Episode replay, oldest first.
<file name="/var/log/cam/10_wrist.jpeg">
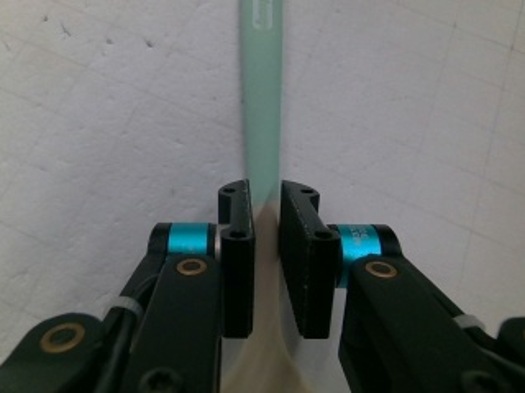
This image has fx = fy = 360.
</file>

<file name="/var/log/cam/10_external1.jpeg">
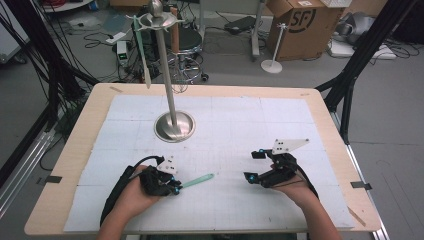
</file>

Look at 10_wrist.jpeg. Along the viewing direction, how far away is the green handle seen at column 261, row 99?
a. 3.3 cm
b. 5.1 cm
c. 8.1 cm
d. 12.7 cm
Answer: d.
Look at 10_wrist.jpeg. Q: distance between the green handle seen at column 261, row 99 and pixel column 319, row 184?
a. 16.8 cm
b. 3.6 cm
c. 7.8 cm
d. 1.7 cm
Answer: b.
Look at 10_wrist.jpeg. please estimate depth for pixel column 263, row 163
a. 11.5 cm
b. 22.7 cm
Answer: a.
